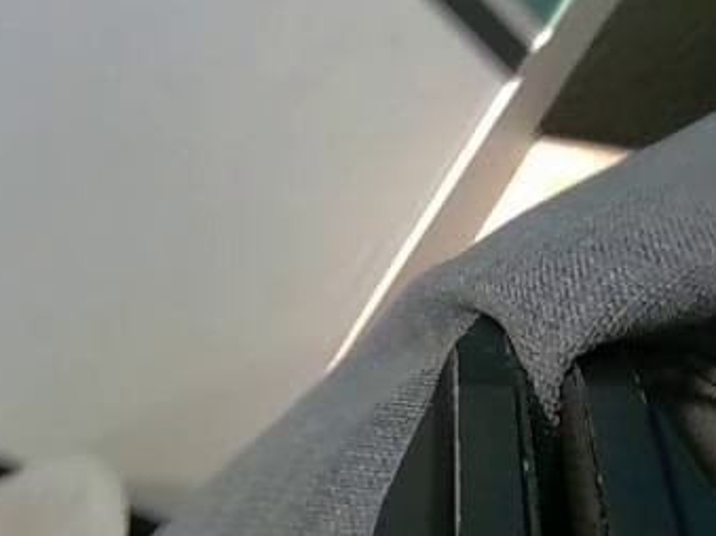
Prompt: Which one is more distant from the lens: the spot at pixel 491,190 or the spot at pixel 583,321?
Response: the spot at pixel 491,190

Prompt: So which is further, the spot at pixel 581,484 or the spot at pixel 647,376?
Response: the spot at pixel 647,376

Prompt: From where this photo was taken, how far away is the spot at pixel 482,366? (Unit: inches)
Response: 3.7 inches

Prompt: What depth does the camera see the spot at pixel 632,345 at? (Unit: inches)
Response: 3.8 inches

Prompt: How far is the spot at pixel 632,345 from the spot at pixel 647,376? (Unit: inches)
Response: 0.3 inches

